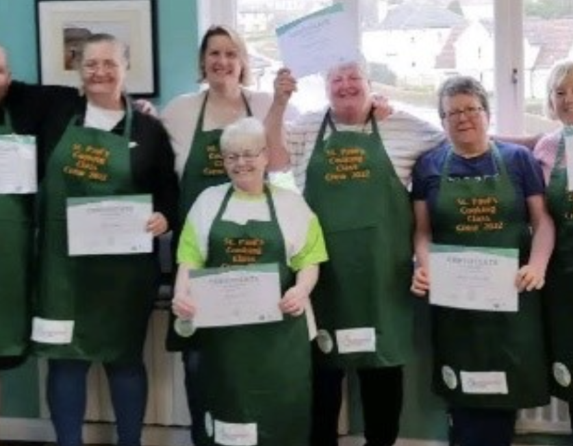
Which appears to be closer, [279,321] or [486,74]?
[279,321]

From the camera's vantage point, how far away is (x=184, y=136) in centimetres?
340

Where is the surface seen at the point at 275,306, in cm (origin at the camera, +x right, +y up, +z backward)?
(-3, -22, -305)

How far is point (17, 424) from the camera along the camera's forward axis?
160 inches

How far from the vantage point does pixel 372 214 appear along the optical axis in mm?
3202

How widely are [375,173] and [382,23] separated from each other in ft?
2.61

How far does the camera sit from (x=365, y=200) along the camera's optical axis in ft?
10.5

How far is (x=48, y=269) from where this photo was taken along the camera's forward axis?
131 inches

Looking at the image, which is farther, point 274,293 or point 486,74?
point 486,74

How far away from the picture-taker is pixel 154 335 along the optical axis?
3.82m

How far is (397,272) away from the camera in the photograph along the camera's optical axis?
324cm

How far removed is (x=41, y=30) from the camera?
153 inches

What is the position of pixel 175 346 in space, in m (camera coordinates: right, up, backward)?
(-0.33, -0.37, -3.42)

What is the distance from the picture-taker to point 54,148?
332 centimetres

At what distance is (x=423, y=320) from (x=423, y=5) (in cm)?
103

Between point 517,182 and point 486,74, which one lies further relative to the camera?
point 486,74

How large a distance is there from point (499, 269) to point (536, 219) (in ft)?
0.58

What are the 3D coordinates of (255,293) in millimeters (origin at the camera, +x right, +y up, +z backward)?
(-82, -186, -3033)

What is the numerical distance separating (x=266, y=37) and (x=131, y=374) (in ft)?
4.05

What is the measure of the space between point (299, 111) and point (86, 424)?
136cm

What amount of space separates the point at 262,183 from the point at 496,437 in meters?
1.03
